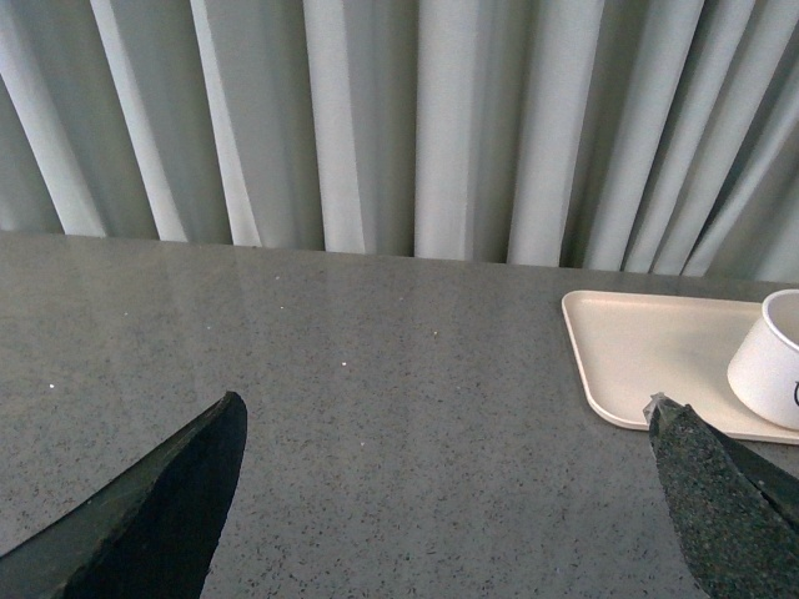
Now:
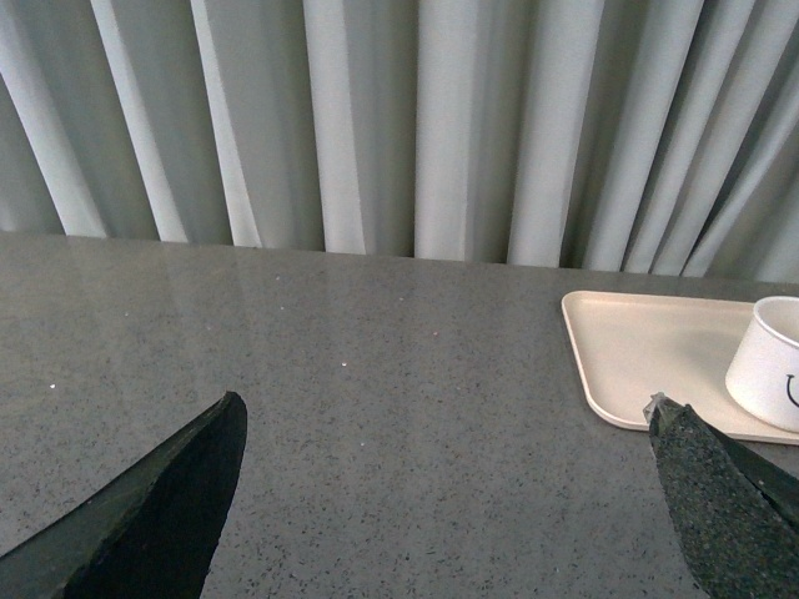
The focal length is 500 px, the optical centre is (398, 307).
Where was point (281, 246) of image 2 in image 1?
[281, 245]
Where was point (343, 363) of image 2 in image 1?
[343, 363]
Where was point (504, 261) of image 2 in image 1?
[505, 260]
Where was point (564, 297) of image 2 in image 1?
[565, 297]
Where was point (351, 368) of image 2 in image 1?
[351, 368]
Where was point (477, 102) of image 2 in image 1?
[477, 102]
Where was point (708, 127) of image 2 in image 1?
[708, 127]
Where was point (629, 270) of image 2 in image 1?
[630, 269]
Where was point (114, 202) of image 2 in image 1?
[113, 202]
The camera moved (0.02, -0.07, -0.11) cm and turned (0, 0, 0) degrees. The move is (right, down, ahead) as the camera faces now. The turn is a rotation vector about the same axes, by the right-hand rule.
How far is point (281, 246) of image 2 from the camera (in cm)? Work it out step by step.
Match in image 1: (281, 245)
Lens distortion: small
Corrected for the turn = (281, 245) rotated by (0, 0, 0) degrees = (281, 245)
Disparity in y = 245 − 246 = -1 px, too small to triangulate
Estimated depth ≈ 75.5 cm
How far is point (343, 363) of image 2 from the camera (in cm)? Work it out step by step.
Match in image 1: (343, 363)
Lens distortion: small
Corrected for the turn = (343, 363) rotated by (0, 0, 0) degrees = (343, 363)
Disparity in x = 343 − 343 = 0 px, too small to triangulate
Estimated depth ≈ 50.4 cm
